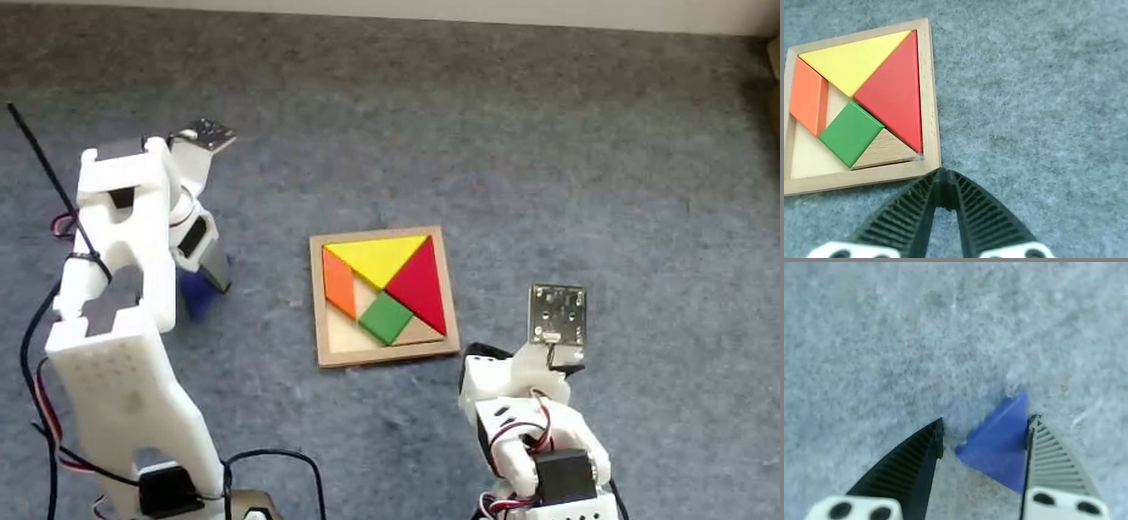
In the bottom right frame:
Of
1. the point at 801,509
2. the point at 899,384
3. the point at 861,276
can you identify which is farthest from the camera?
the point at 801,509

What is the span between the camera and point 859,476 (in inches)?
5.09

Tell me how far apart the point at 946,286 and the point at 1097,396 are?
0.082 m

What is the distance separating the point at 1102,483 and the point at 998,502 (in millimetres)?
60

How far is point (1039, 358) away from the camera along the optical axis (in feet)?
0.329

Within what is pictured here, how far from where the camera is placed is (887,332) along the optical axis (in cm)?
9.2

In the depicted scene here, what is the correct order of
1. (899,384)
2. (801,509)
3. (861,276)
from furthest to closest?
(801,509) → (899,384) → (861,276)

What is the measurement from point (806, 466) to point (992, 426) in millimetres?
97

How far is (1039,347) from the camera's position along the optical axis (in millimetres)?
98

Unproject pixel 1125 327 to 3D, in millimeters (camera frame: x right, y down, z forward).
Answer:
(67, -25, 96)

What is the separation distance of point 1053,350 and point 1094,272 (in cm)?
3.0

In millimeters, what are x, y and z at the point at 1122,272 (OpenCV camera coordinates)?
(59, -42, 86)

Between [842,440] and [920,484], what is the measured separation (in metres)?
0.049

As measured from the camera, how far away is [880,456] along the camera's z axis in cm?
12.3

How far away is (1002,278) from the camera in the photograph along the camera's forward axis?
0.279 feet

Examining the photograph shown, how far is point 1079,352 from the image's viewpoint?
0.328 feet

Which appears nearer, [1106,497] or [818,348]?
[818,348]

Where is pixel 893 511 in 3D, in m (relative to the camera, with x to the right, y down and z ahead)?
(-0.018, 0.035, 0.071)

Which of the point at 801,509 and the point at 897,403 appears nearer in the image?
the point at 897,403

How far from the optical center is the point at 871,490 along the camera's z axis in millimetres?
82

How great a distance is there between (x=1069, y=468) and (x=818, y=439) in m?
0.110

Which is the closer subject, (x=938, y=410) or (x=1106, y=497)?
(x=938, y=410)

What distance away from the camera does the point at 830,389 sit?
10.3 centimetres
